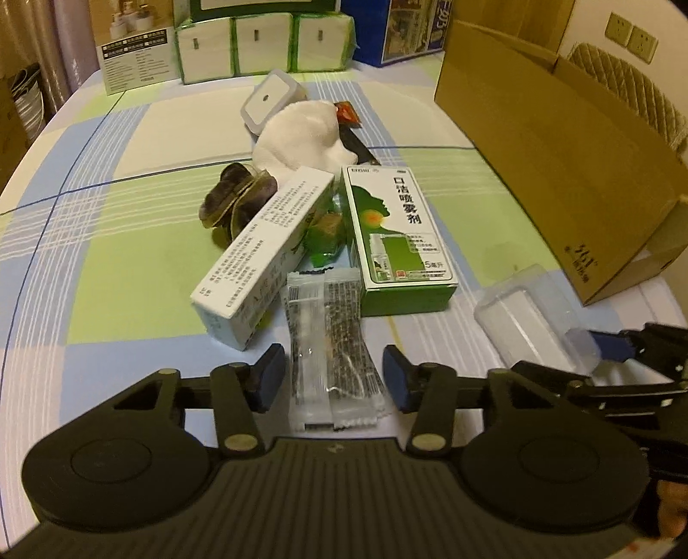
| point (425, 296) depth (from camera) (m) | 0.183 |
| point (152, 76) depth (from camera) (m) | 0.370 |
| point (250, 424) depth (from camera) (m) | 0.068 |
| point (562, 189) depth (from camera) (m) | 0.218 |
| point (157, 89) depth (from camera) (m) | 0.368 |
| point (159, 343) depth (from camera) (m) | 0.170 |
